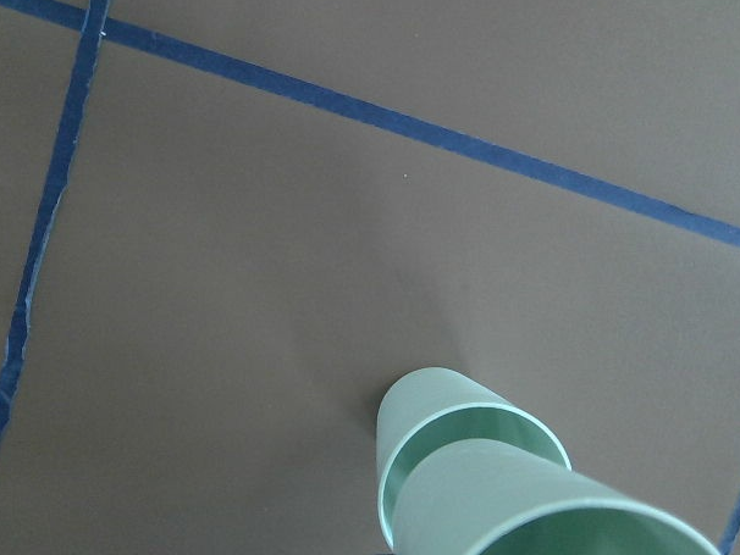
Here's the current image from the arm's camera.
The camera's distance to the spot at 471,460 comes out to 18.0 cm.
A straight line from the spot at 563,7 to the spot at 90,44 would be 21.8 cm long.
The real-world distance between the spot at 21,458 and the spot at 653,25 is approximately 37.2 cm.
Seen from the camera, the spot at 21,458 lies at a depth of 27.1 cm.
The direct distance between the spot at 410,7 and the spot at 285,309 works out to 15.3 cm.
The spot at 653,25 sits 27.7 cm from the camera.
